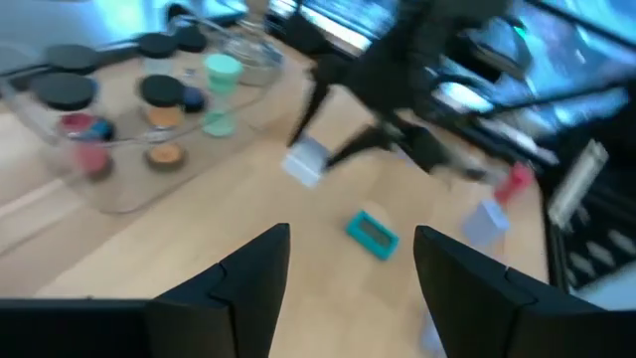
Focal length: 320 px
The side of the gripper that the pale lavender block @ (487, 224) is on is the right.
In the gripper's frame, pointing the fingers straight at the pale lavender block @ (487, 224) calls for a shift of 207 mm right and 140 mm down.
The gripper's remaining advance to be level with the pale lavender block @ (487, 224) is 281 mm.
